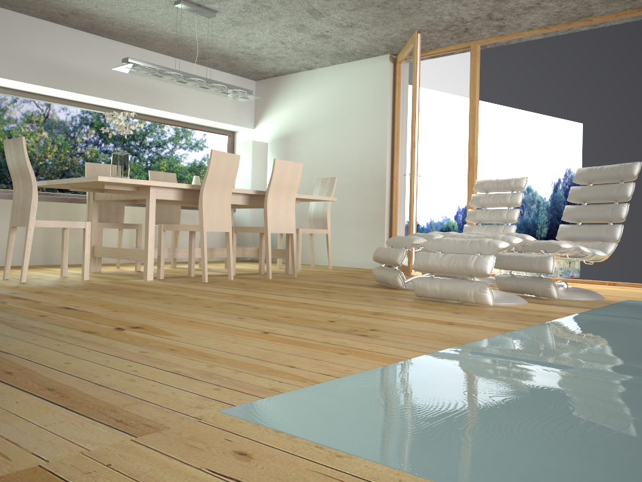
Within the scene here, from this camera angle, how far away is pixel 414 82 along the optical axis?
233 inches

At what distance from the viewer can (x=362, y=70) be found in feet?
23.0

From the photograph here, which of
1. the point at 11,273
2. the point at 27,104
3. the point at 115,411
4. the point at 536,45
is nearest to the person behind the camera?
the point at 115,411

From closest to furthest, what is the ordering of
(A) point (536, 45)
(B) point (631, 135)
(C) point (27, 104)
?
(B) point (631, 135) < (A) point (536, 45) < (C) point (27, 104)

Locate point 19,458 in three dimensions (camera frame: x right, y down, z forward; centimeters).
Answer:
(-53, 38, 106)

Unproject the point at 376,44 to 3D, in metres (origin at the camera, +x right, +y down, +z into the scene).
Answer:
(0.60, -2.12, 6.42)

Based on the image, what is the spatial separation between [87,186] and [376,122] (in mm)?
3395

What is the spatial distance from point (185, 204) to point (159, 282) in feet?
5.24

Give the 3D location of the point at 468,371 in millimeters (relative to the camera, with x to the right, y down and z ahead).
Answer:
(447, 393, 1836)

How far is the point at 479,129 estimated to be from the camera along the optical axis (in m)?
6.22

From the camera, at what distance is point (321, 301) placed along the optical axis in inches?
139

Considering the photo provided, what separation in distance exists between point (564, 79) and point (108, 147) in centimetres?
500

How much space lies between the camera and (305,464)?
3.52 feet

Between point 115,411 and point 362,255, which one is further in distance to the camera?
point 362,255

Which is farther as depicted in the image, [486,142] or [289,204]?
[486,142]

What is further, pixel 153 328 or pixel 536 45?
pixel 536 45

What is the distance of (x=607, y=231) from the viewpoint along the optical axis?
4.21 m

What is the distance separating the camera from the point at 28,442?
3.74 ft

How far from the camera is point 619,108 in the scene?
5354 millimetres

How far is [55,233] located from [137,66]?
2168 millimetres

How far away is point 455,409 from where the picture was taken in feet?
4.70

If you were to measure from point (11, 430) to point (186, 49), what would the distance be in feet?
20.5

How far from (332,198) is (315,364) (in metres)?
4.16
